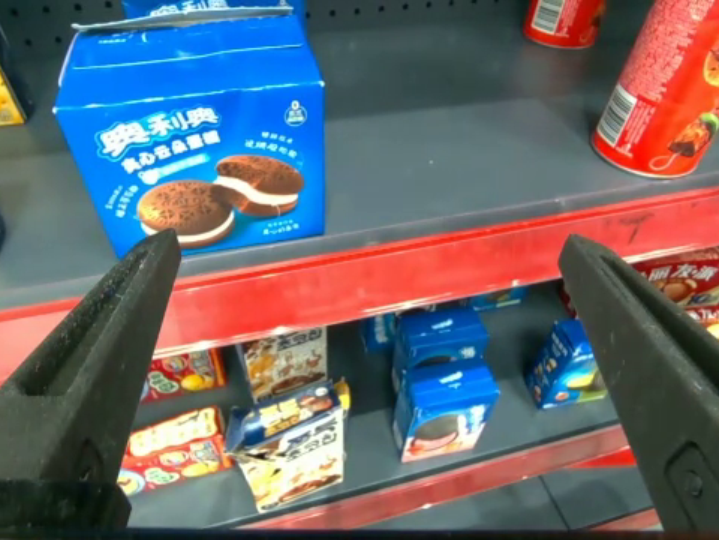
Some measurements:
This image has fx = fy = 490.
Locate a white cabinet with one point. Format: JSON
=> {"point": null}
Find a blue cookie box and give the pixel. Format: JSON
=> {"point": [204, 128]}
